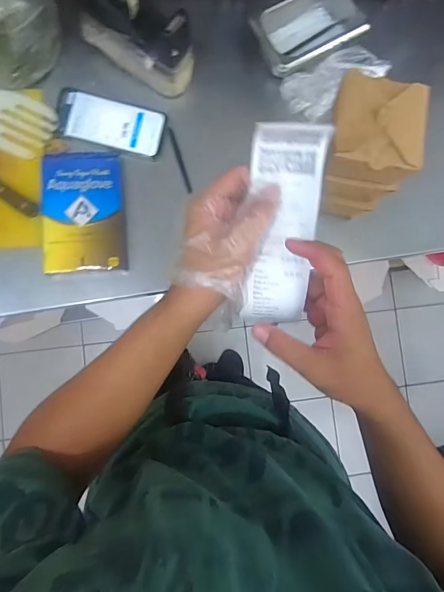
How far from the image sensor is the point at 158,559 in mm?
205

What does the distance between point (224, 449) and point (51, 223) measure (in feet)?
1.54

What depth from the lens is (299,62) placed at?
56.2cm

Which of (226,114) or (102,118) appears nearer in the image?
(102,118)

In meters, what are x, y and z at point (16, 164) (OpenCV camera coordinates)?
(-0.305, -0.196, 0.566)

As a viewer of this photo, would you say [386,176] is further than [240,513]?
Yes

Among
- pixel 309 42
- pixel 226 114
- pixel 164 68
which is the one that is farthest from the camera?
pixel 226 114

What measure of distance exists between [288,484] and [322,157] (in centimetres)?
26.2

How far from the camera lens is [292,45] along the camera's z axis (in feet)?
2.07

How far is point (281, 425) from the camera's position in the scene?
0.45 metres

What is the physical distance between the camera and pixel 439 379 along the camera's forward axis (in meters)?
1.46

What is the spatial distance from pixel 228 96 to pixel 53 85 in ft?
1.08

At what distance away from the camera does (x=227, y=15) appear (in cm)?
66.1

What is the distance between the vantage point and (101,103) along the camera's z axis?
0.59 metres

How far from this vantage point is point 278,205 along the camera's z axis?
309 millimetres

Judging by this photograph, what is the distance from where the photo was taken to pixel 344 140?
0.43m

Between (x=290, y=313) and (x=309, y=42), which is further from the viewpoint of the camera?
(x=309, y=42)

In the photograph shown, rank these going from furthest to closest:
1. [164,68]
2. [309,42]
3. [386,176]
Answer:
[309,42] → [164,68] → [386,176]

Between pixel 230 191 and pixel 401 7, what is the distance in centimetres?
64.6

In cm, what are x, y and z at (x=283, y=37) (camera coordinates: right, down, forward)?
(9.9, -41.6, 61.3)

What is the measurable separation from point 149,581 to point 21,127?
59.7cm

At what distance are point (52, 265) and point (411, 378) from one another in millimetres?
1332

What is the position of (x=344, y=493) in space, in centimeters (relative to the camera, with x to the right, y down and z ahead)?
(11.5, 18.6, 35.9)
